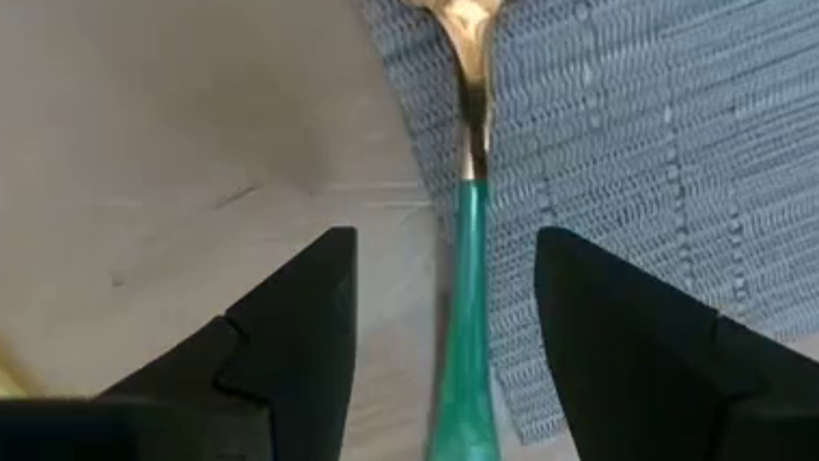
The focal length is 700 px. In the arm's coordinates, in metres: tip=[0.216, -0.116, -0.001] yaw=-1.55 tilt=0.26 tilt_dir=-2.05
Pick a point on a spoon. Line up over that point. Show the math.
Spoon: at (470, 72)
Spot straight below the gripper: (419, 198)
Offset right in the picture ≈ 0.008 m
Offset up in the picture ≈ 0.026 m
Picture right, in the arm's axes = (cos(yaw), sin(yaw)) = (cos(-1.55), sin(-1.55)) = (0.021, -1.000)
Picture up, in the arm's axes = (-sin(yaw), cos(yaw)) = (1.000, 0.021)
Move = offset right × picture right + offset up × picture up = 0.008 × (0.021, -1.000) + 0.026 × (1.000, 0.021) = (0.026, -0.007) m
New position = tip + move = (0.216, -0.116) + (0.026, -0.007) = (0.242, -0.123) m
Length of the move = √(0.026² + (-0.007)²) = 0.027 m
Already lined up (within 0.02 m)? 0.027 ≥ 0.02, so no
